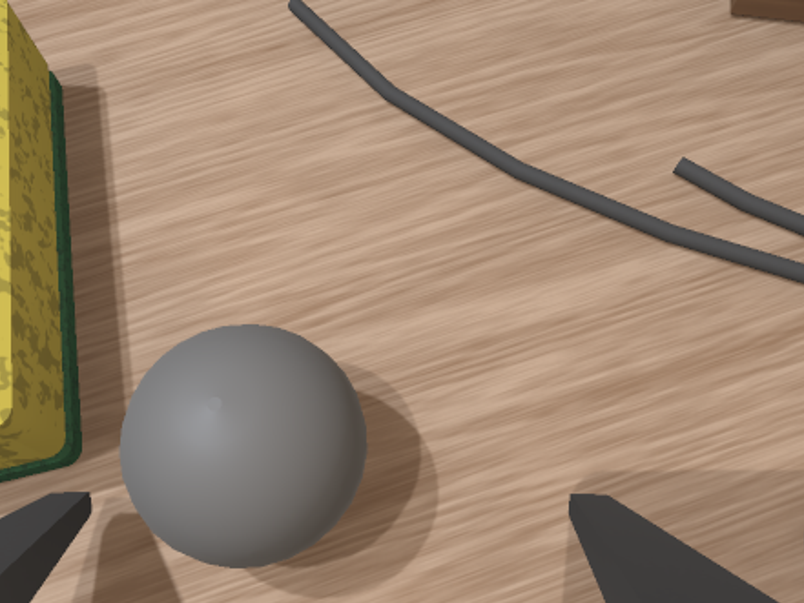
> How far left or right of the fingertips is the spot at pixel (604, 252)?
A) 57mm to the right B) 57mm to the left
A
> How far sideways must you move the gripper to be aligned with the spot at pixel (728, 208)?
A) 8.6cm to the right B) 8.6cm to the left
A
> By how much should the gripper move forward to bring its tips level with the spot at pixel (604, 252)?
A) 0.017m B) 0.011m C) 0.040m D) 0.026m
C
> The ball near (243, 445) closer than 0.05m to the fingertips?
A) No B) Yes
B
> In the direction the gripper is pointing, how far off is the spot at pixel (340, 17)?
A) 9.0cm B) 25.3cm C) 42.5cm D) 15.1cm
A
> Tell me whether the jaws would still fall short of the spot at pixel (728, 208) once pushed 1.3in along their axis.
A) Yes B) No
A
